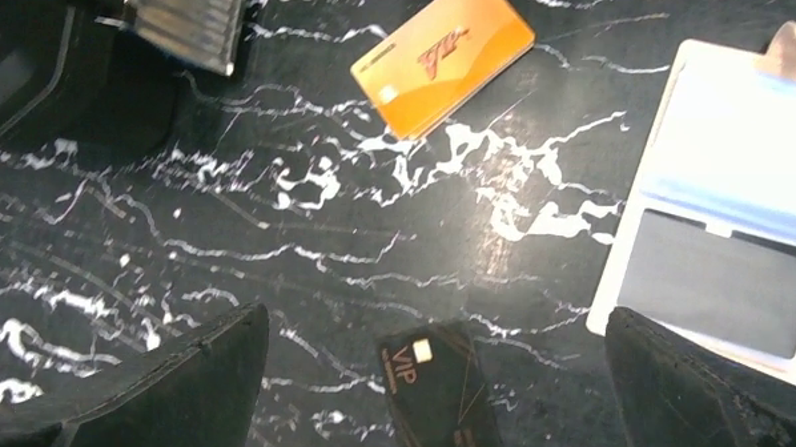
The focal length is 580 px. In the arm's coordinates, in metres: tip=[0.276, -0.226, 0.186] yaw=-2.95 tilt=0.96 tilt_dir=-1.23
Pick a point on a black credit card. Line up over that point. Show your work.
Black credit card: at (441, 401)
Going straight down, the gripper lands at: (501, 304)
Error right in the image ≈ -0.034 m
Error up in the image ≈ -0.054 m
Image right, in the arm's axes = (cos(yaw), sin(yaw)) = (cos(-2.95), sin(-2.95)) = (-0.982, -0.190)
Image up, in the arm's axes = (-sin(yaw), cos(yaw)) = (0.190, -0.982)
Move = error right × image right + error up × image up = -0.034 × (-0.982, -0.190) + (-0.054) × (0.190, -0.982) = (0.023, 0.059) m
Goal = tip + move = (0.276, -0.226) + (0.023, 0.059) = (0.299, -0.167) m
Length of the move = √(0.023² + 0.059²) = 0.063 m
Lined up to begin with (within 0.02 m)? 0.063 ≥ 0.02, so no
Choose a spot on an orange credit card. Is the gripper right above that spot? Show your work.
Orange credit card: at (443, 51)
Going straight down, the gripper lands at: (501, 304)
Error right in the image ≈ -0.031 m
Error up in the image ≈ 0.140 m
Image right, in the arm's axes = (cos(yaw), sin(yaw)) = (cos(-2.95), sin(-2.95)) = (-0.982, -0.190)
Image up, in the arm's axes = (-sin(yaw), cos(yaw)) = (0.190, -0.982)
Move = error right × image right + error up × image up = -0.031 × (-0.982, -0.190) + 0.140 × (0.190, -0.982) = (0.057, -0.132) m
Goal = tip + move = (0.276, -0.226) + (0.057, -0.132) = (0.333, -0.358) m
Length of the move = √(0.057² + (-0.132)²) = 0.144 m
Lined up (within 0.02 m)? 0.144 ≥ 0.02, so no
